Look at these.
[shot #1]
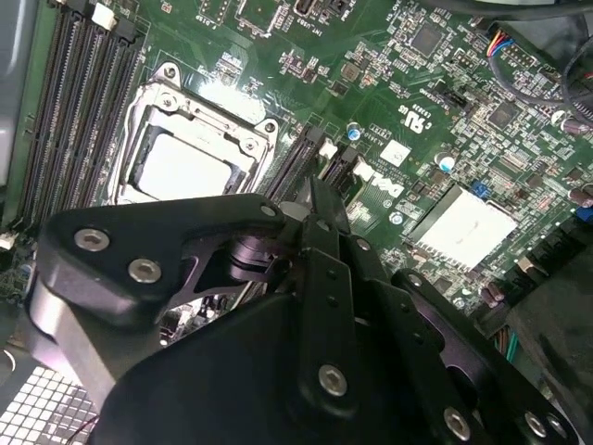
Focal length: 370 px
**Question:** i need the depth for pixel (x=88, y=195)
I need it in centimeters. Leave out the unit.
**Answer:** 21.6

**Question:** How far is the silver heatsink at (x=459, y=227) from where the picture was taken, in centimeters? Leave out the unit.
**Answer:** 21.6

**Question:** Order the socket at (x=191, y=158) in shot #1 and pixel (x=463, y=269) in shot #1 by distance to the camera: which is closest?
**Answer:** socket at (x=191, y=158) in shot #1

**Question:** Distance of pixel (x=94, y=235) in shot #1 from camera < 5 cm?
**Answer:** No.

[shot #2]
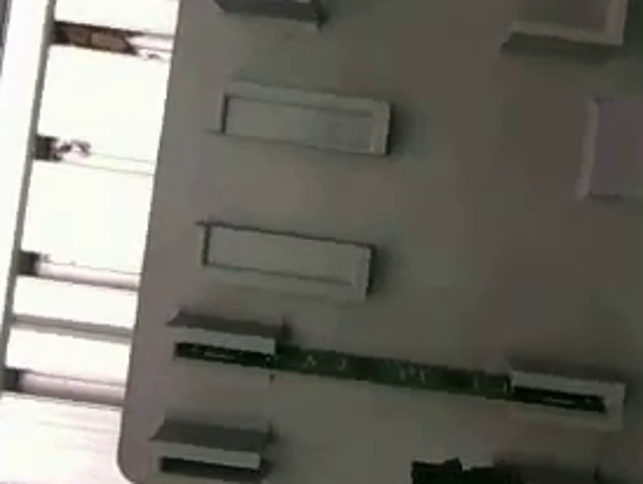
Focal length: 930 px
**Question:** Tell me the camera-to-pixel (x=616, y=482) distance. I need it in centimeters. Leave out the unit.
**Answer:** 31.4

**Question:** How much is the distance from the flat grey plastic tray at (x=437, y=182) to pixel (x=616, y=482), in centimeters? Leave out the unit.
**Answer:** 11.8

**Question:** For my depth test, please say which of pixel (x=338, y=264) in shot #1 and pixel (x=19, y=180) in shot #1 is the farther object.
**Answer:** pixel (x=19, y=180) in shot #1

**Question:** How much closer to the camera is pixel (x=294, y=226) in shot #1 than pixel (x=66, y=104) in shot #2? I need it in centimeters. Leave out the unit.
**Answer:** 19.3

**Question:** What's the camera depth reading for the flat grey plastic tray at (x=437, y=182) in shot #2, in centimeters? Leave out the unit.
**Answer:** 30.8

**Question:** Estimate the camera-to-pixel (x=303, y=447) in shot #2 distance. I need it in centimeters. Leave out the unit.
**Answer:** 31.9

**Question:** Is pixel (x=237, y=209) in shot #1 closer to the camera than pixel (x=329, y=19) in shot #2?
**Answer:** Yes.

